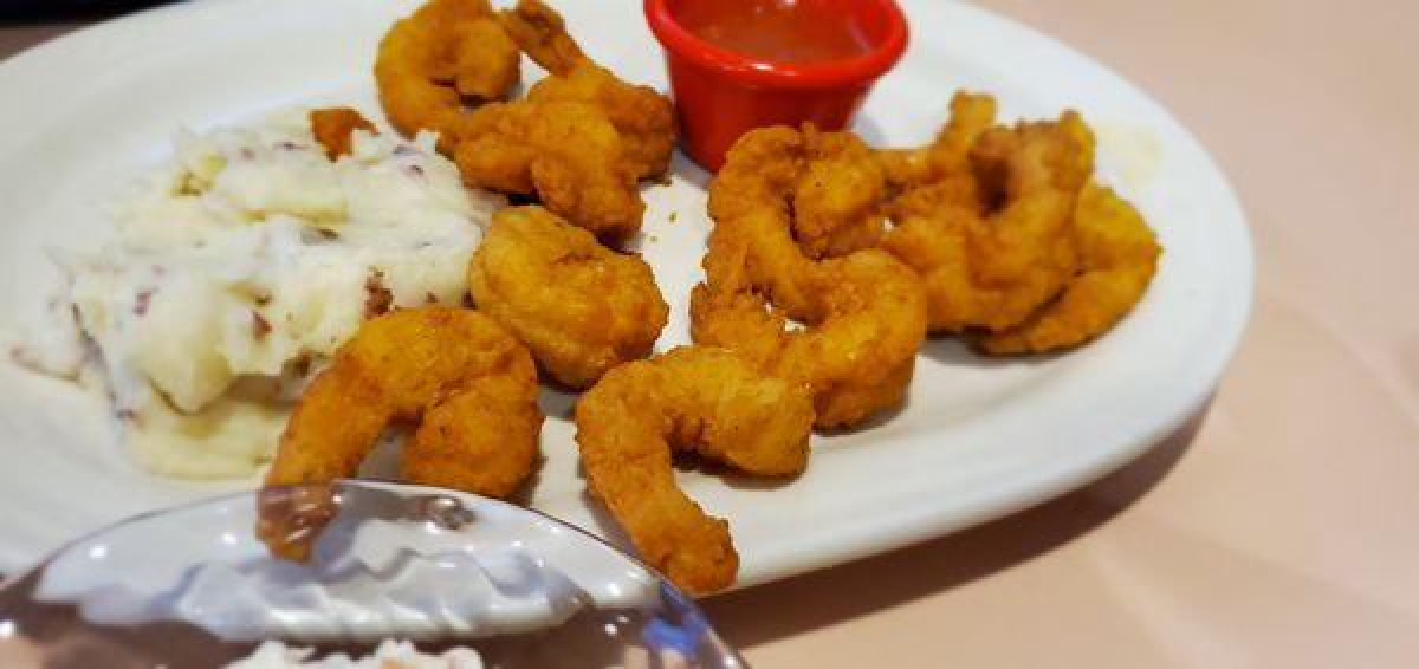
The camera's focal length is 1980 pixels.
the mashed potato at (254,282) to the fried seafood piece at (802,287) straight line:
13.2 centimeters.
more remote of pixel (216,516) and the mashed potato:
The mashed potato.
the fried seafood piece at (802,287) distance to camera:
48.6 centimeters.
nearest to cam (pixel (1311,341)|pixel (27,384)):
Pixel (27,384).
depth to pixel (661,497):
40.8 centimeters.
